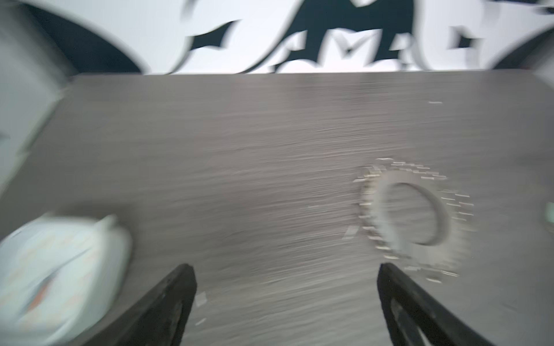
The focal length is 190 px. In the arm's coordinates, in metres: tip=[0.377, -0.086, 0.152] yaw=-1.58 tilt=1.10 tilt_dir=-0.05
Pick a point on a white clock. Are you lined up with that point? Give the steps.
White clock: pixel (64, 257)
Spot straight below the gripper: (271, 300)
Error right in the image ≈ -0.193 m
Error up in the image ≈ 0.030 m
Image right, in the arm's axes = (cos(yaw), sin(yaw)) = (cos(-1.58), sin(-1.58)) = (-0.009, -1.000)
Image up, in the arm's axes = (-sin(yaw), cos(yaw)) = (1.000, -0.009)
Move = error right · image right + error up · image up = -0.193 · (-0.009, -1.000) + 0.030 · (1.000, -0.009) = (0.032, 0.193) m
Target = tip + move = (0.377, -0.086) + (0.032, 0.193) = (0.409, 0.107) m
Distance to move = √(0.032² + 0.193²) = 0.196 m
Lined up (within 0.02 m)? 0.196 ≥ 0.02, so no
